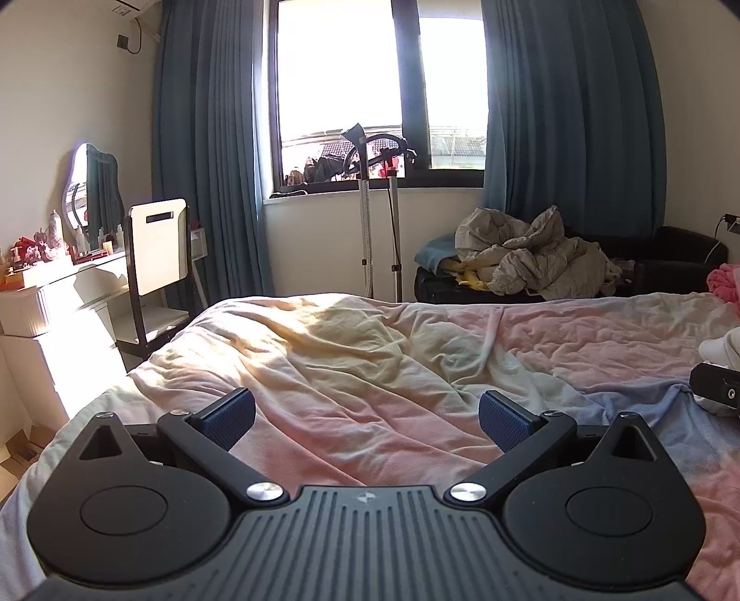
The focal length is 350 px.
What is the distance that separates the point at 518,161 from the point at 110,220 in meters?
2.082

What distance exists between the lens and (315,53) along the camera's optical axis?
1.647 meters

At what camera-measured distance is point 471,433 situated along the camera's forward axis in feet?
1.127

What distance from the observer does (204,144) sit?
5.319 ft

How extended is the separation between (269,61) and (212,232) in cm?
110.6

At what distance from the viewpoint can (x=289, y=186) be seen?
6.184 feet

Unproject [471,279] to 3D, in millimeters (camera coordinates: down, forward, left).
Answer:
(-122, 1406, -440)

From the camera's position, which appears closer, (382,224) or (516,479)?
(516,479)

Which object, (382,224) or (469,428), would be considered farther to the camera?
(382,224)

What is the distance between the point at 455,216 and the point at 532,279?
0.651 meters

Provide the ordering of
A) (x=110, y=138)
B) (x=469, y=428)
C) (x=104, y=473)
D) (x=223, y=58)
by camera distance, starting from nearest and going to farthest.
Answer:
(x=104, y=473)
(x=469, y=428)
(x=110, y=138)
(x=223, y=58)

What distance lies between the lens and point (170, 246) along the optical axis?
1238 millimetres

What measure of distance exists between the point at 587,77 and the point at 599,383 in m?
1.876

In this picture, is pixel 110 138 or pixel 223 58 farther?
pixel 223 58

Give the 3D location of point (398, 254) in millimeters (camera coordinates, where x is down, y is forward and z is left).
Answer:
(-230, 1449, -135)

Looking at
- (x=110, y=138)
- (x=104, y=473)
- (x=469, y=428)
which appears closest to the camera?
(x=104, y=473)

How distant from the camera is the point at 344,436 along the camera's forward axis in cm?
34.1

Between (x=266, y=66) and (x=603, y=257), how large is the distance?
2058 mm

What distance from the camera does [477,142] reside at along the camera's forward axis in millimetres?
1716

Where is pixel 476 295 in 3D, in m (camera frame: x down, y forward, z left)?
(-0.053, 1.280, -0.417)

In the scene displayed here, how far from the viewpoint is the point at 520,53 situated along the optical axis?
1309 mm

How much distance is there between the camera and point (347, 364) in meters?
0.471

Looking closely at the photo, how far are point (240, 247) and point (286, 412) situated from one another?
158.6cm
